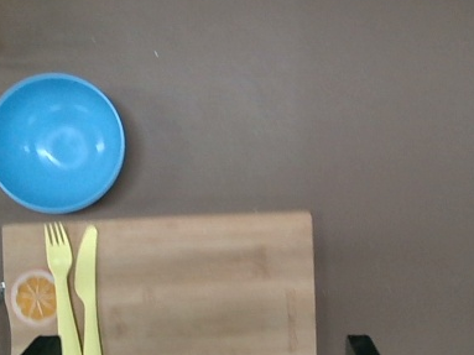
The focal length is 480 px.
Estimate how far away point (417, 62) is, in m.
0.543
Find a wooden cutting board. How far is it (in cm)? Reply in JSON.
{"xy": [208, 323], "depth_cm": 51.0}
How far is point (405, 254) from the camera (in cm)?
54.0
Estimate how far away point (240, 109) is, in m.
0.531
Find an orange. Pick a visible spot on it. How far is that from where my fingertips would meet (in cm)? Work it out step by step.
Where the fingertips would meet: pixel (205, 346), depth ≈ 16.4 cm
Orange: pixel (35, 288), depth ≈ 49.9 cm
Forward = object depth - fingertip depth = 49.9 - 16.4 = 33.5 cm
Right of the fingertips ≈ -19.9 cm
Down from the fingertips ≈ 6.8 cm
Total distance = √(forward² + right² + down²) = √(33.5² + (-19.9)² + 6.8²) = 39.6 cm
